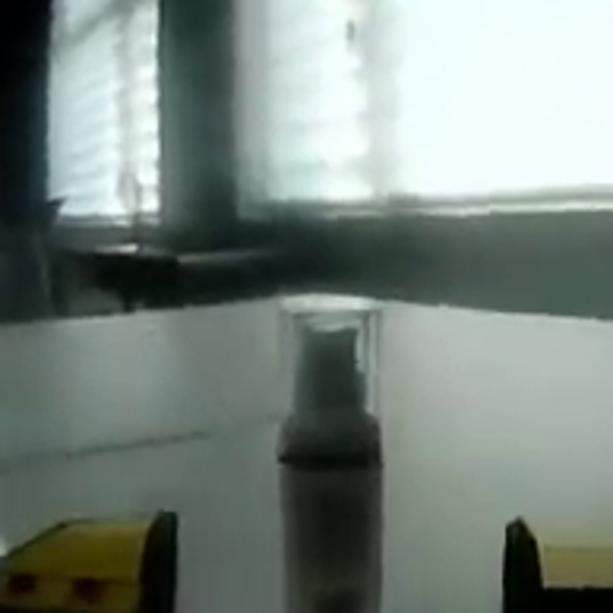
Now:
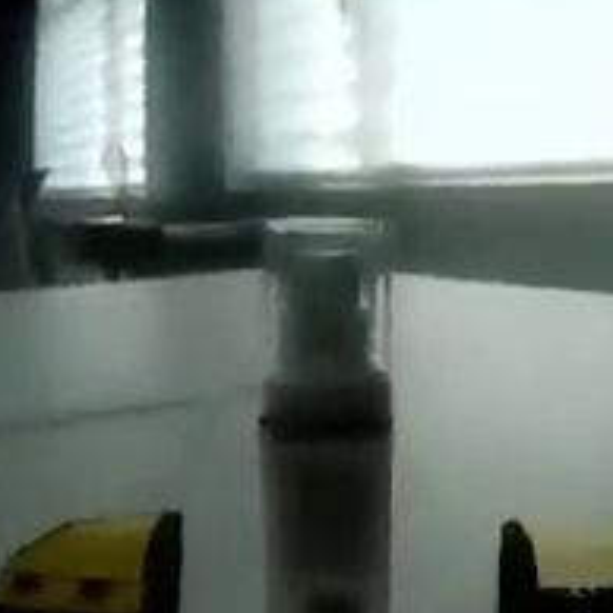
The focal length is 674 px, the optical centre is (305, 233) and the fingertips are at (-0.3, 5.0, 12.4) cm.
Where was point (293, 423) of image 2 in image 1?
[307, 458]
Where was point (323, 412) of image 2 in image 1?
[331, 449]
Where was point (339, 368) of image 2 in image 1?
[342, 417]
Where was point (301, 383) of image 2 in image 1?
[313, 429]
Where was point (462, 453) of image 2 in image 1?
[463, 467]
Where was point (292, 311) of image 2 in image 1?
[303, 367]
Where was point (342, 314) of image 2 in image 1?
[344, 374]
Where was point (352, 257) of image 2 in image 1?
[350, 328]
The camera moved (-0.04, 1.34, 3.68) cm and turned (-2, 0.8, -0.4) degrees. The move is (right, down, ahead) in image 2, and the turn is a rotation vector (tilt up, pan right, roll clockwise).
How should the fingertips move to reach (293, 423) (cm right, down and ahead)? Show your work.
In image 1: (307, 458)
Lens distortion: small
With the camera's turn undone = (307, 458) rotated by (2, -0.8, 0.4) degrees = (296, 432)
Disparity in y = 432 - 423 = 9 px, too small to triangulate
Depth ≈ 13.4 cm
Right of the camera = (x - centre x) · depth / focal length = (293 - 305) · 13.4 / 674 = -0.2 cm
Down from the camera = (y - centre y) · depth / focal length = (423 - 233) · 13.4 / 674 = 3.8 cm
From the fingertips = (right, down, depth) - fingertips = (-0.2, 3.8, 13.4) - (-0.3, 5.0, 12.4) = (0.1, -1.2, 1.0) cm
Is that point where the fingertips would close? maybe
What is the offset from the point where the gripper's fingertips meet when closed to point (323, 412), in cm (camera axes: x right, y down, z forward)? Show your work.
In image 1: (331, 449)
Lens distortion: too large to triangulate
Depth ≈ 13.4 cm
Right of the camera = (x - centre x) · depth / focal length = (323 - 305) · 13.4 / 674 = 0.4 cm
Down from the camera = (y - centre y) · depth / focal length = (412 - 233) · 13.4 / 674 = 3.6 cm
From the fingertips = (right, down, depth) - fingertips = (0.4, 3.6, 13.4) - (-0.3, 5.0, 12.4) = (0.7, -1.4, 1.0) cm
Is that point where the fingertips would close? maybe
